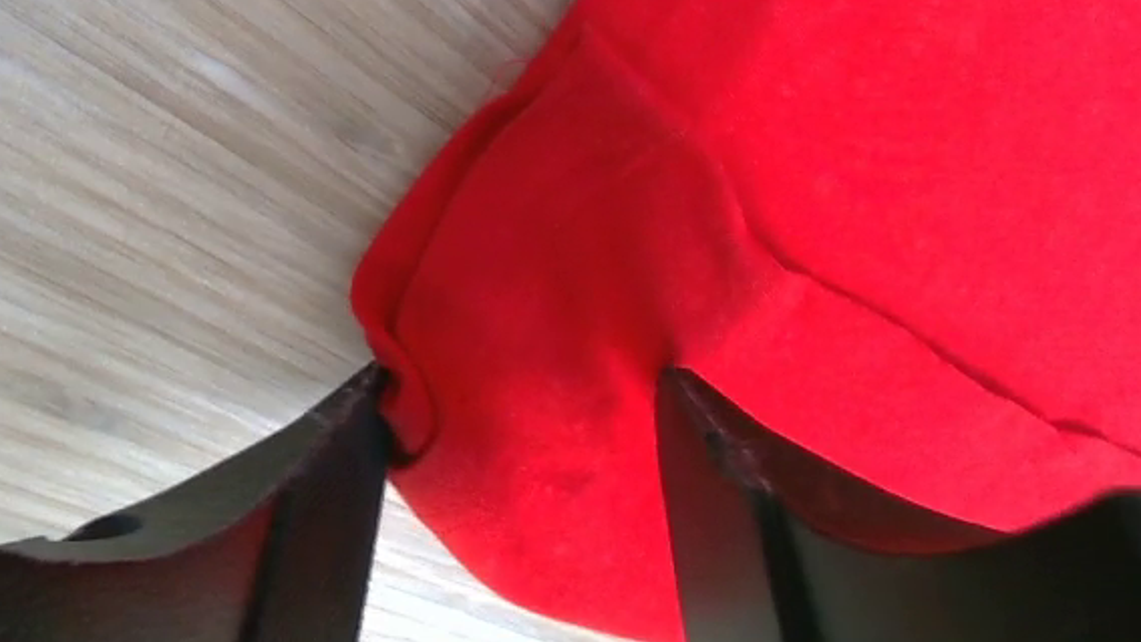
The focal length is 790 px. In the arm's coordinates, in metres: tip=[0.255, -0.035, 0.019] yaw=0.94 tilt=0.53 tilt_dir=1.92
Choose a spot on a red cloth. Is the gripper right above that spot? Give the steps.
Red cloth: at (838, 153)
Going straight down, the gripper lands at: (520, 370)
Gap right in the image: about 0.067 m
Gap up in the image: about 0.037 m
Image right, in the arm's axes = (cos(yaw), sin(yaw)) = (cos(0.94), sin(0.94)) = (0.590, 0.808)
Image up, in the arm's axes = (-sin(yaw), cos(yaw)) = (-0.808, 0.590)
Move = gap right * image right + gap up * image up = 0.067 * (0.590, 0.808) + 0.037 * (-0.808, 0.590) = (0.010, 0.076) m
Target = tip + move = (0.255, -0.035) + (0.010, 0.076) = (0.265, 0.041) m
Length of the move = sqrt(0.010^2 + 0.076^2) = 0.077 m
Lined up (within 0.02 m)? 0.077 >= 0.02, so no
